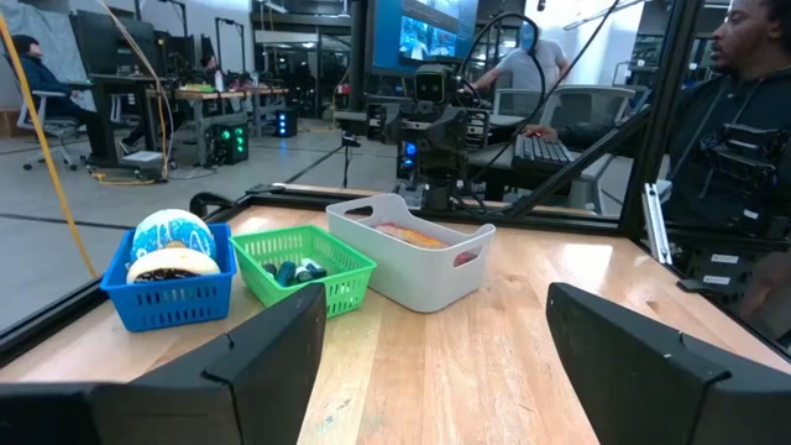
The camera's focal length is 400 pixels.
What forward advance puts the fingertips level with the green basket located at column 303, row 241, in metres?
Close to 0.395 metres.

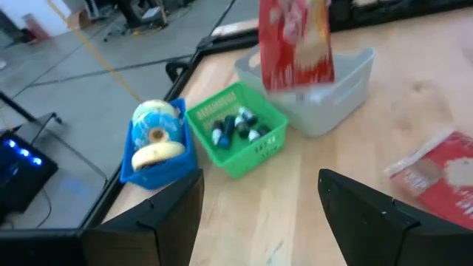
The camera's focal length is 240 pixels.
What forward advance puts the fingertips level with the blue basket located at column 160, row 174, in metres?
Close to 0.220 metres.

